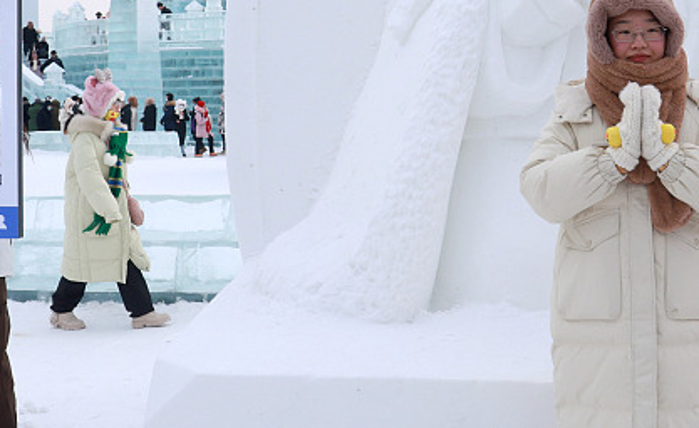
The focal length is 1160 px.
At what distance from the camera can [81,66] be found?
25524 millimetres

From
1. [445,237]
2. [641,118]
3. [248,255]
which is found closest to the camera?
[641,118]

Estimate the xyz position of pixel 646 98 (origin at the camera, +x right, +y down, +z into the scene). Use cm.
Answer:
(58, -23, 225)

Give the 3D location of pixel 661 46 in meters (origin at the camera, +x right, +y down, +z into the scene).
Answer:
(0.64, -0.34, 2.33)

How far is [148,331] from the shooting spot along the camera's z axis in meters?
6.31

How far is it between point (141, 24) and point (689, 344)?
67.0 ft

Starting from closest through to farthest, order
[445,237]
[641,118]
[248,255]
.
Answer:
[641,118] → [445,237] → [248,255]

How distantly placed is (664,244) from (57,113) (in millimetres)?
18181

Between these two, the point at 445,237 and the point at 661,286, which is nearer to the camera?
the point at 661,286

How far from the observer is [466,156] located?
344 centimetres

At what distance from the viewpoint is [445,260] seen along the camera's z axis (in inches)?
135

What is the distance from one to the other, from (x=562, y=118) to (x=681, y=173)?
0.97 feet

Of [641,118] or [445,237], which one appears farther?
[445,237]

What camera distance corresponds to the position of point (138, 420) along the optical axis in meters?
4.38

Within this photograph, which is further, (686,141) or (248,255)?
(248,255)

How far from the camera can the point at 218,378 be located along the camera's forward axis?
2.88 m

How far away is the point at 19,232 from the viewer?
335 centimetres

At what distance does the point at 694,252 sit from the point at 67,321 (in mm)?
4660

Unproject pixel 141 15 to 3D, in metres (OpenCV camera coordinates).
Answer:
(-3.89, -3.71, 21.78)

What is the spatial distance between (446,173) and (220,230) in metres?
4.64

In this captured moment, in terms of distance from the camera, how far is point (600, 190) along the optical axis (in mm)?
2247

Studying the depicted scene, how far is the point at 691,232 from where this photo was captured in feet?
7.65

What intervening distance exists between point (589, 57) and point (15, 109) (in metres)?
1.74
